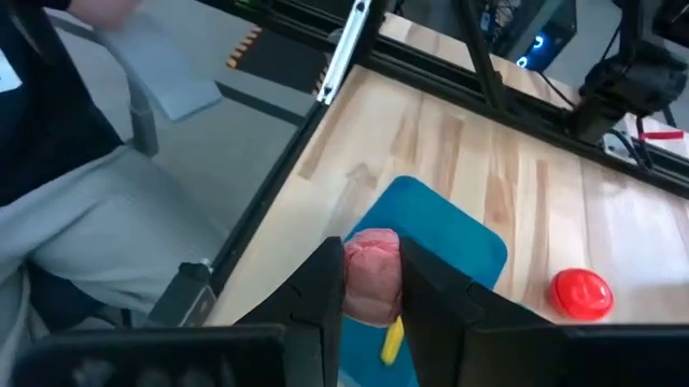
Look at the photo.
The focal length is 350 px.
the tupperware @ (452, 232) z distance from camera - 34.9 centimeters
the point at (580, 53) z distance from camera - 238.0 centimeters
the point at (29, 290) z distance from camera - 51.8 centimeters
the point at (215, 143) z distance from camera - 139.9 centimeters
